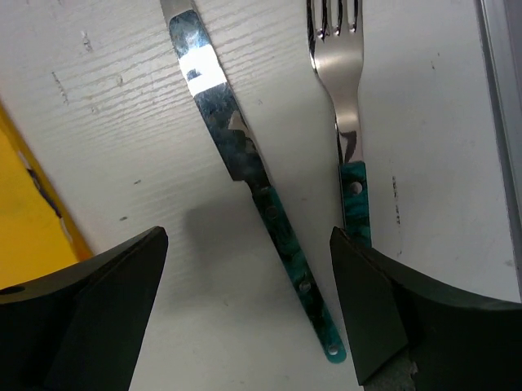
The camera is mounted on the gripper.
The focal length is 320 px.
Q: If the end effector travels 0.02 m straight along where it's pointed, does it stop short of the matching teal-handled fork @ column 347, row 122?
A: Yes
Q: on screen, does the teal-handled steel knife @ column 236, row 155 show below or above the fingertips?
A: The teal-handled steel knife @ column 236, row 155 appears above the fingertips in the photo.
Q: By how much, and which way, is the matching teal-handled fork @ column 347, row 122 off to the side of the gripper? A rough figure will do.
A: The arm's lateral step to align the jaws with the matching teal-handled fork @ column 347, row 122 is 0.05 m right.
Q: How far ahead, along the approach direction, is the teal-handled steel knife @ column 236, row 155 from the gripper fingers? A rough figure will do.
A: In the pointing direction, the distance still to close between the jaws and the teal-handled steel knife @ column 236, row 155 is 0.03 m.
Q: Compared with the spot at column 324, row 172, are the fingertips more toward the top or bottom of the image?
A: The fingertips are closer to the bottom edge than the spot at column 324, row 172.
